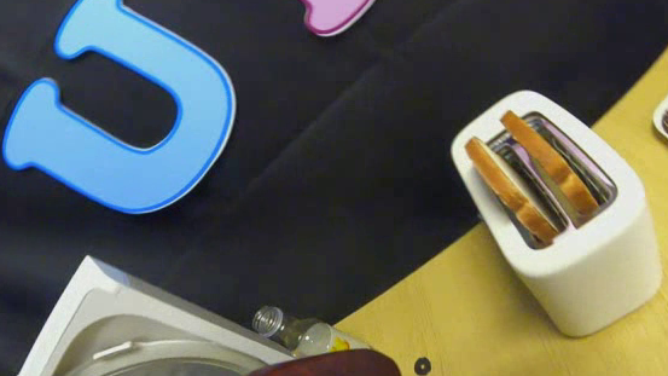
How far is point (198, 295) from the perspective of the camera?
0.547 m

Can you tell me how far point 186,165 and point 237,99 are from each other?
0.118 meters

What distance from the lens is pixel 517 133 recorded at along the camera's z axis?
28.0cm

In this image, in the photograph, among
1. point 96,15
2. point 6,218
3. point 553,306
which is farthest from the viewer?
point 6,218

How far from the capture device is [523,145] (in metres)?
0.270

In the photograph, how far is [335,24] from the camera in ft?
1.443

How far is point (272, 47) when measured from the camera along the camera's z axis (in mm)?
441

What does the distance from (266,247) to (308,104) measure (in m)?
0.239

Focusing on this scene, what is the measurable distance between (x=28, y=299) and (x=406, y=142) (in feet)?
2.176

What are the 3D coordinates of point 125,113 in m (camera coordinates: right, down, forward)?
(-0.260, -0.117, 0.434)

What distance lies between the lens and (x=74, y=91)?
0.404 metres

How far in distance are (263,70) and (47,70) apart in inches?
11.38

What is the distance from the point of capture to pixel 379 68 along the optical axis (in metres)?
0.473

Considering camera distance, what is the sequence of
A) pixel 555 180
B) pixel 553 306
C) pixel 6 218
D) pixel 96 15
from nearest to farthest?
pixel 555 180, pixel 553 306, pixel 96 15, pixel 6 218

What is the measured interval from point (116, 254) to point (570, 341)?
60.9 centimetres

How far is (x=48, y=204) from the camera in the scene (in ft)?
1.468

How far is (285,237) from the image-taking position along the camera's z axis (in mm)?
550

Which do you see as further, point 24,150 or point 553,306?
point 24,150

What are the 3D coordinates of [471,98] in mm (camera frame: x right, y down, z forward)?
(196, -144, 505)

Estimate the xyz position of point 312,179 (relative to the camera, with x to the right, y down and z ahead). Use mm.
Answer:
(-29, -13, 524)

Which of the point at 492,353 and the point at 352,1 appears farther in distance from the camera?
the point at 352,1

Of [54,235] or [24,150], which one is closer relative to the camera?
[24,150]

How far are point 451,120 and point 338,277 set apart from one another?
0.318m
